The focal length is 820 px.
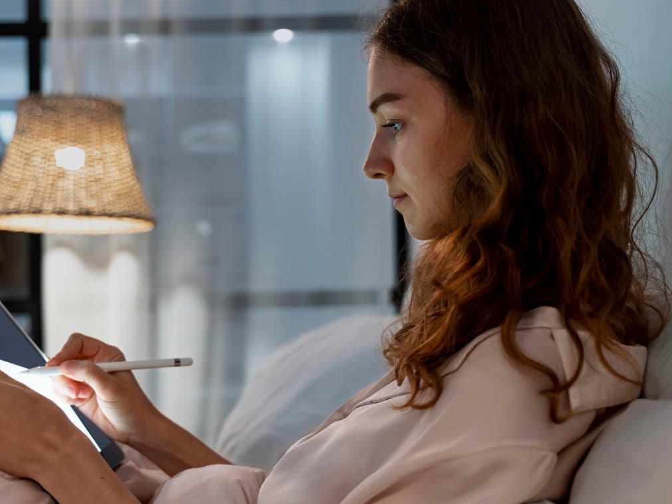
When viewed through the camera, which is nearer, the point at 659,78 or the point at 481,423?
the point at 481,423

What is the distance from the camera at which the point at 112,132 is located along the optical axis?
2.19 m

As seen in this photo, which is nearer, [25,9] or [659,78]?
[659,78]

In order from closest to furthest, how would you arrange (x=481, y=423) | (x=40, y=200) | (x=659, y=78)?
(x=481, y=423) < (x=659, y=78) < (x=40, y=200)

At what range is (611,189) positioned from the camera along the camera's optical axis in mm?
852

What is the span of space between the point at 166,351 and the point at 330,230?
70cm

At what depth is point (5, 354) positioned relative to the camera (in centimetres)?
97

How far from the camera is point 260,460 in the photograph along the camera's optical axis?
4.88 ft

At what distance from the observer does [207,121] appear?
2817mm

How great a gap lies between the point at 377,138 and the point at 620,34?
57 centimetres

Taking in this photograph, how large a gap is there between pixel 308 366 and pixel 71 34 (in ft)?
5.67

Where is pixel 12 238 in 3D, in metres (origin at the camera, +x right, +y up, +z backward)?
(-1.18, 0.05, -2.94)

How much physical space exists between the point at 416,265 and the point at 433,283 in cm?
12

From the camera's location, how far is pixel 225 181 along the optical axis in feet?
9.20

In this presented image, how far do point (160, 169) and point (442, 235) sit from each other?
6.64ft

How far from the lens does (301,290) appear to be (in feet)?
9.29

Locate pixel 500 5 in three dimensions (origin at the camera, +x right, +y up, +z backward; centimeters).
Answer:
(17, 25, -85)

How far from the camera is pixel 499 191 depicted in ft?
2.68

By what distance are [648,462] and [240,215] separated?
87.8 inches

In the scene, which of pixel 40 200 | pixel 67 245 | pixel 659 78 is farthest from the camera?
pixel 67 245

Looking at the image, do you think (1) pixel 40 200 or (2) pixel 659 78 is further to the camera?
(1) pixel 40 200

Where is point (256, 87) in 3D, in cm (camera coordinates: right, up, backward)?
(-28, 57, -283)

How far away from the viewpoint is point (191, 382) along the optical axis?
278cm
